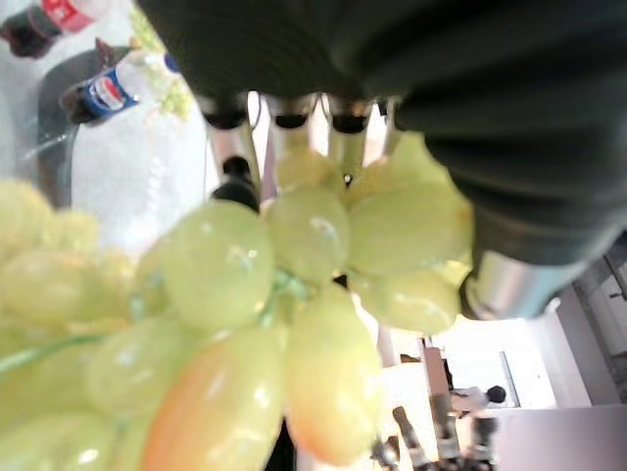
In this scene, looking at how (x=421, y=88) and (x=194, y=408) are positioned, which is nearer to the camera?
(x=421, y=88)

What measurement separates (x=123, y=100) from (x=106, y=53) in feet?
0.65

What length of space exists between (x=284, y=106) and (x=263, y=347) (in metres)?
0.07

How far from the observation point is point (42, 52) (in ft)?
1.48

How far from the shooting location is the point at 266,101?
96 mm

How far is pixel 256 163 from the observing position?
4.87 inches

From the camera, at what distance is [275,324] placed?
86 mm

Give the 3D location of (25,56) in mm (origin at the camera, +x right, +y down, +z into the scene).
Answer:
(-441, -297, 447)

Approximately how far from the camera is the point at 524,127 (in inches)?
1.74

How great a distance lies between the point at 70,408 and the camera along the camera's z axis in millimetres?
75

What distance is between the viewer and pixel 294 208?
85 mm

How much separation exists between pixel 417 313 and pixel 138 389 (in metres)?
0.08

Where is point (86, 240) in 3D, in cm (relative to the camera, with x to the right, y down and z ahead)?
(-9.5, -0.6, 12.4)

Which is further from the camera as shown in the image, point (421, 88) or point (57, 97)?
point (57, 97)

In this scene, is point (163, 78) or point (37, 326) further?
point (163, 78)

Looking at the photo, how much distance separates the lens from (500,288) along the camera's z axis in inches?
3.02

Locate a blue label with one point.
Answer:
(113, 90)

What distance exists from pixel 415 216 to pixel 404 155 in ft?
0.06

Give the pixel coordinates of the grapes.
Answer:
(295,285)
